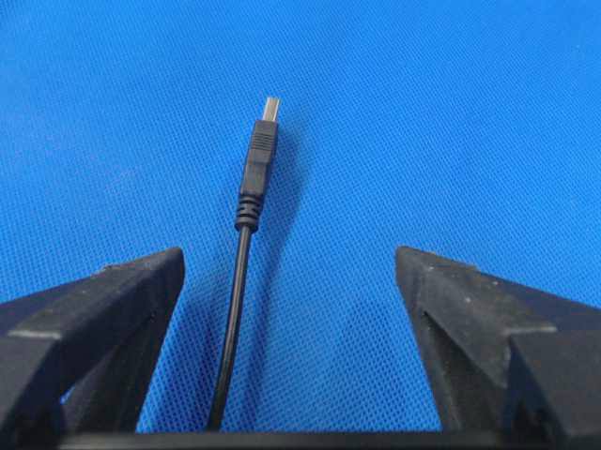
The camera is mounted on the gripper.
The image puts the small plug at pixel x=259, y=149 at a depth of 17.7 cm.
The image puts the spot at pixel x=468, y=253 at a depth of 18.3 cm.
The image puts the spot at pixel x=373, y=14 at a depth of 22.9 cm.
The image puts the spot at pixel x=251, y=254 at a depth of 17.9 cm.
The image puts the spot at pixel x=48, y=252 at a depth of 17.1 cm.
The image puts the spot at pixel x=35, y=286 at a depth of 16.6 cm.
